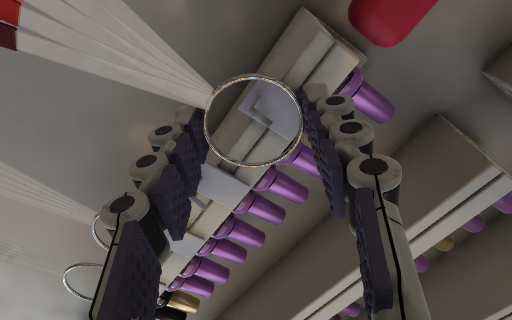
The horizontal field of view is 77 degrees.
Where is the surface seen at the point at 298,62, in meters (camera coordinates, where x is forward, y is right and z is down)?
(0.182, 0.024, -0.055)

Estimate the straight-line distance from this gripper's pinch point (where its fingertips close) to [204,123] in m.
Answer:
0.025

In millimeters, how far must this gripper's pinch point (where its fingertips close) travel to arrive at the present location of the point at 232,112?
126

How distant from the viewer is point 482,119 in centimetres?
29.4

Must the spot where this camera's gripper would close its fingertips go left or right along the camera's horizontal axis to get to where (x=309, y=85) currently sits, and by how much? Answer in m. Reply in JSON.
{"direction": "right", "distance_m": 0.027}

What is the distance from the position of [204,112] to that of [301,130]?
0.048m

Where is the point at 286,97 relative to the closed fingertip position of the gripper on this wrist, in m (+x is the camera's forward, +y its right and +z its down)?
(0.039, 0.019, -0.023)

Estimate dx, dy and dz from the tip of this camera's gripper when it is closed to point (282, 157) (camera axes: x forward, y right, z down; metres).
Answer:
(0.017, 0.015, 0.012)

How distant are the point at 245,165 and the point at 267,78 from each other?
4.8 centimetres

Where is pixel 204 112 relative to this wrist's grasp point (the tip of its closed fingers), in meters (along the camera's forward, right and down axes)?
(0.003, -0.023, -0.009)

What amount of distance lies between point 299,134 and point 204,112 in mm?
48

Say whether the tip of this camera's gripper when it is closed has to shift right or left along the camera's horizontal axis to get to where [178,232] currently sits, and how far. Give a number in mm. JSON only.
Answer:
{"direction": "left", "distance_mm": 25}

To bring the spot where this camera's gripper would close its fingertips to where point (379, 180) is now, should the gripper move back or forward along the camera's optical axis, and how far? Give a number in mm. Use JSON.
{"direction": "back", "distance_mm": 63}

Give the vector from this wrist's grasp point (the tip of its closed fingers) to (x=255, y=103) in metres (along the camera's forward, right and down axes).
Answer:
(0.024, 0.001, -0.017)

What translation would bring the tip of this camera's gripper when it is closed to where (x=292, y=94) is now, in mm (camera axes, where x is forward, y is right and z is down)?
(-2, 18, -17)

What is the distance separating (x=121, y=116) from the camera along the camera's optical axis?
0.293 metres

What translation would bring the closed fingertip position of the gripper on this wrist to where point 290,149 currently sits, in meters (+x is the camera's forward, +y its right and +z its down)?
(0.014, 0.019, 0.008)

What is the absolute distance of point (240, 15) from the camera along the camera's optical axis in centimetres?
24.7

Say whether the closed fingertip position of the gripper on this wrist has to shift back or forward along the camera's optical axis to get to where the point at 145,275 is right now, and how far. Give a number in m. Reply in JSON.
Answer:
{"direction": "back", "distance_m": 0.060}

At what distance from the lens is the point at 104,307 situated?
70 millimetres
